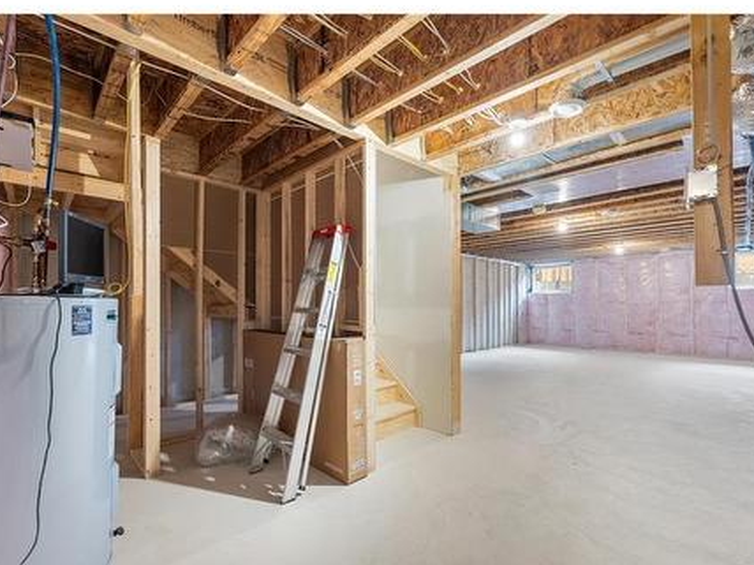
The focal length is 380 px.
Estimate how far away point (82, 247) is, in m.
1.705
